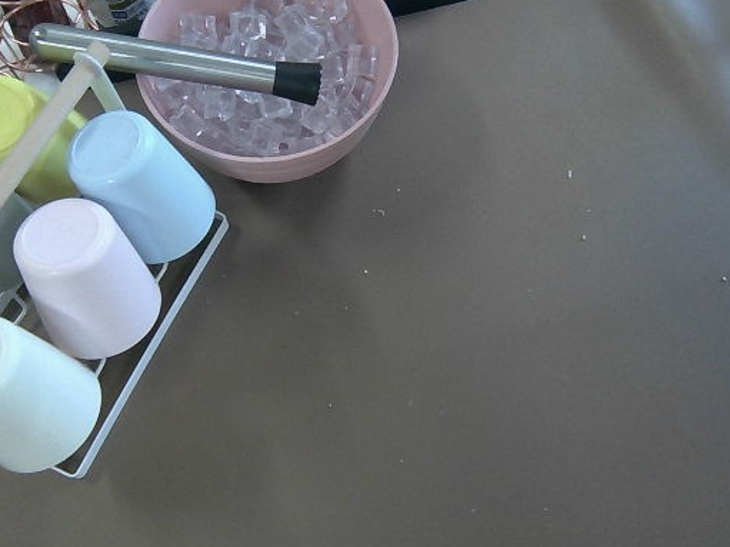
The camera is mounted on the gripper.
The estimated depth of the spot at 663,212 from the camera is 562mm.
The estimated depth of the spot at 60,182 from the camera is 429mm.
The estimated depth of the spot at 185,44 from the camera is 526mm.
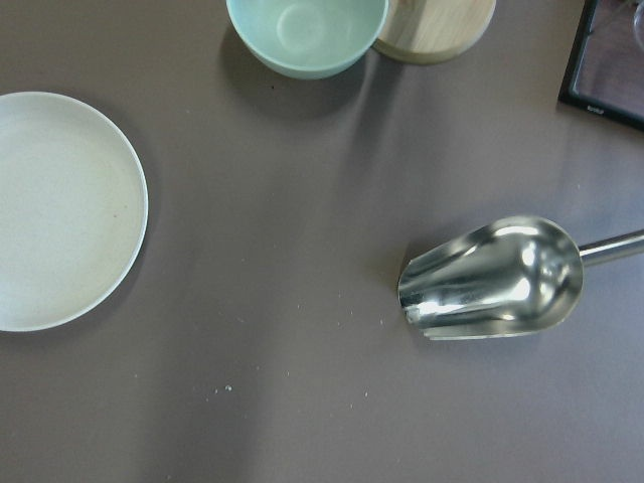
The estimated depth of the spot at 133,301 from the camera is 404mm.
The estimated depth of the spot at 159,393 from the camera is 395mm.
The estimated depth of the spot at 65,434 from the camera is 387mm.
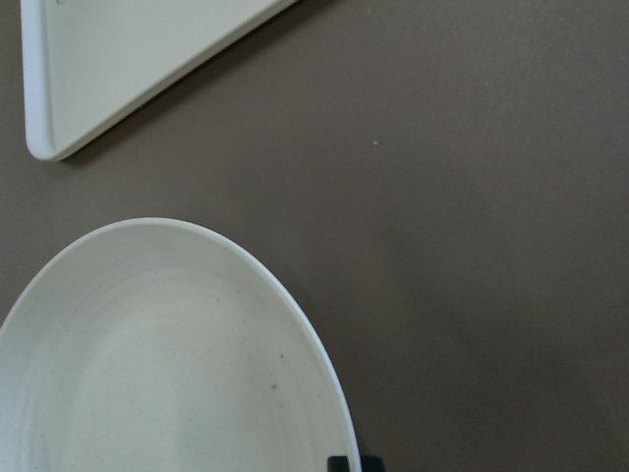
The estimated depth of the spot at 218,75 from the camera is 282mm.
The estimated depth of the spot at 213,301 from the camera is 222mm.
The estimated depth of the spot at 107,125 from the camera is 319mm.
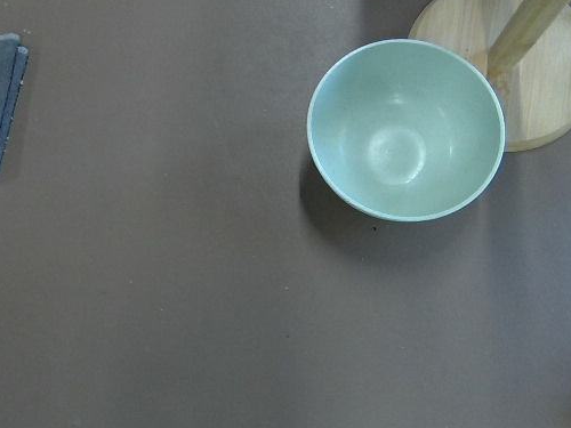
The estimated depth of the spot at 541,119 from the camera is 410mm.
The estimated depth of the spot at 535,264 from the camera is 397mm.
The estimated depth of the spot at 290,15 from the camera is 447mm.
